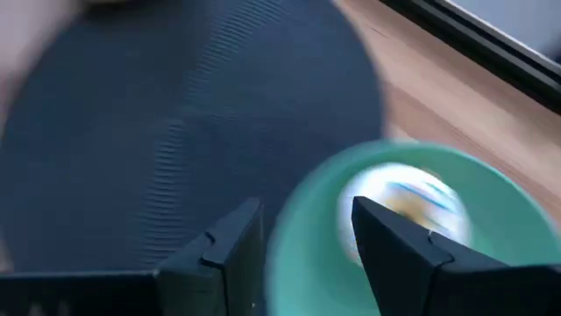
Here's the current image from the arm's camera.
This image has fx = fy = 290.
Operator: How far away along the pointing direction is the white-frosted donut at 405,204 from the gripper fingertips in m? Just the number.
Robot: 0.080
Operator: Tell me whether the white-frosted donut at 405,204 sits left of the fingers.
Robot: No
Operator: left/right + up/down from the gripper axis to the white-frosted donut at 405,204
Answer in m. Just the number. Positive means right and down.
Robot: (0.073, 0.044)
